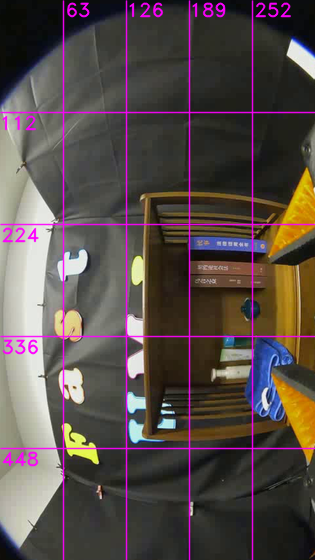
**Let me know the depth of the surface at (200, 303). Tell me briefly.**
Around 75.0 centimeters.

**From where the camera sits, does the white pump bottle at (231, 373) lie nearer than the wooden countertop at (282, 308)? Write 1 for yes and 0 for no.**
0

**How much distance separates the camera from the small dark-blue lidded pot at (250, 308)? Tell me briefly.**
61.0 centimeters from the camera.

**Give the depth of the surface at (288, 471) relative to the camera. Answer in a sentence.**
The camera is 68.6 centimeters from the surface at (288, 471).

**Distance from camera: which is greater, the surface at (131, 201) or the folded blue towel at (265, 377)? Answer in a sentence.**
The surface at (131, 201) is the more distant one.

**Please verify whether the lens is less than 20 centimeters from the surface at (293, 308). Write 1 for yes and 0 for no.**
0

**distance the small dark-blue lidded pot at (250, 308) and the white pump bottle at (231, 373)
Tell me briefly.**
approx 22.1 centimeters

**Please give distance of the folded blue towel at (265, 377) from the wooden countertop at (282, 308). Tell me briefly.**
Looks like 18.5 centimeters.

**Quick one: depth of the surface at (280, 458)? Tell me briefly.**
Roughly 75.3 centimeters from the viewpoint.

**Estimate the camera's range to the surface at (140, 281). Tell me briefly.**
Depth: 116.4 centimeters.

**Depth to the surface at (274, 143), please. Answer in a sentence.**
The surface at (274, 143) sits about 69.5 centimeters away.

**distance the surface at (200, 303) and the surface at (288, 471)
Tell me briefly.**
Just about 137.5 centimeters.

